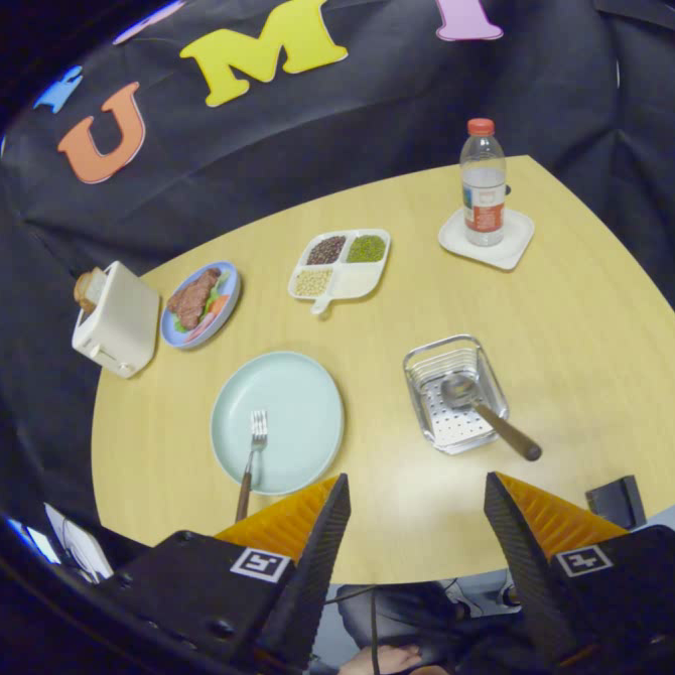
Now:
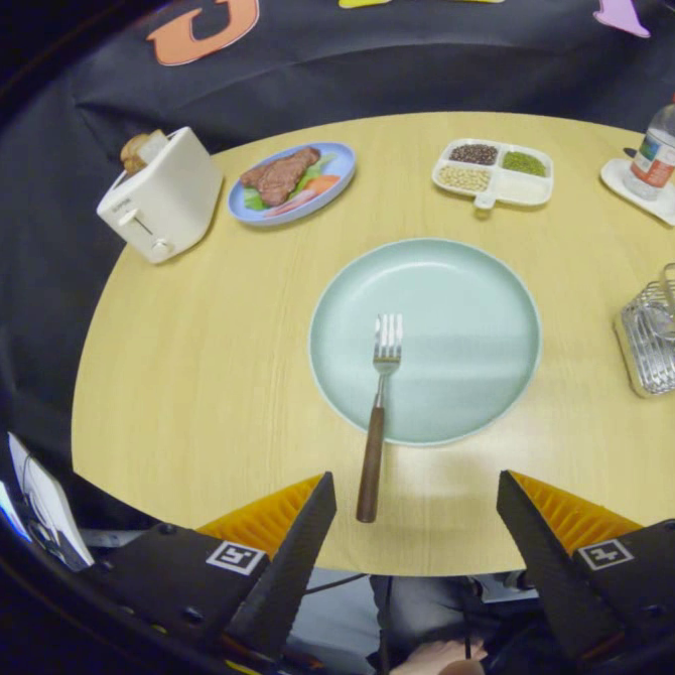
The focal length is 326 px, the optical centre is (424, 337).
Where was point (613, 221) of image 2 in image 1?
[441, 286]
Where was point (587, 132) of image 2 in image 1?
[448, 179]
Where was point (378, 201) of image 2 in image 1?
[255, 315]
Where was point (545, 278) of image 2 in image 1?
[365, 364]
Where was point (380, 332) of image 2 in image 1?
[253, 425]
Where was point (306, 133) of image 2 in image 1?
[215, 244]
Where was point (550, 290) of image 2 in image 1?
[368, 374]
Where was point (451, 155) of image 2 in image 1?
[308, 258]
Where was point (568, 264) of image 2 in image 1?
[387, 346]
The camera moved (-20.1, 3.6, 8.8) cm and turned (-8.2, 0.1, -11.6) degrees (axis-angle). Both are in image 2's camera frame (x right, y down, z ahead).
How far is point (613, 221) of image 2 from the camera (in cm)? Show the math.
Match in image 1: (441, 286)
Lens distortion: too large to triangulate
Depth ≈ 34.7 cm
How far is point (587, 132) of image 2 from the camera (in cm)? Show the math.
Match in image 1: (448, 179)
Lens distortion: too large to triangulate
Depth ≈ 47.0 cm
